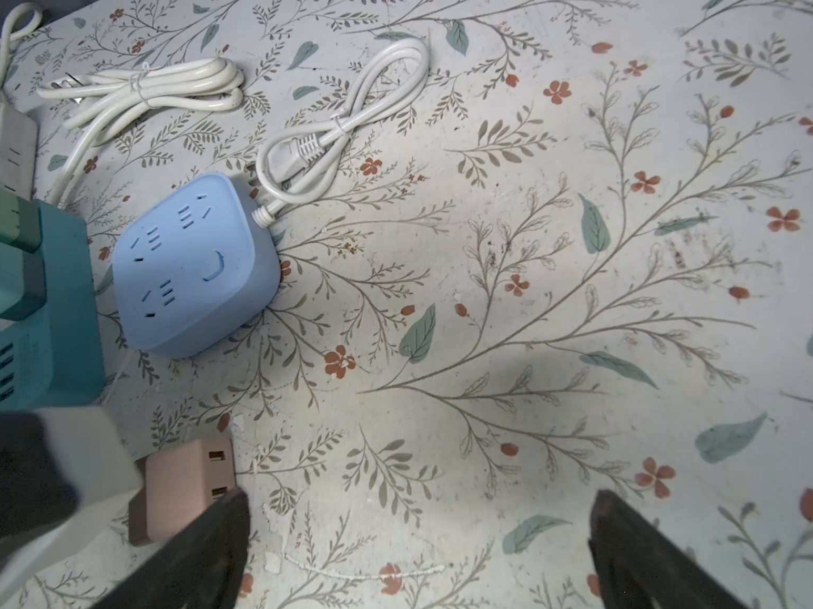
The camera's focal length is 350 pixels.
### Turn the photo upside down with a half-turn. Is the blue socket block at pixel (x=48, y=349) then to the left or right of the light-blue square socket block at pixel (x=195, y=259)?
right

### Which direction, left or right, is a sideways-moving arm going if it passes over the blue socket block at pixel (x=48, y=349) before the light-blue square socket block at pixel (x=195, y=259)?
right

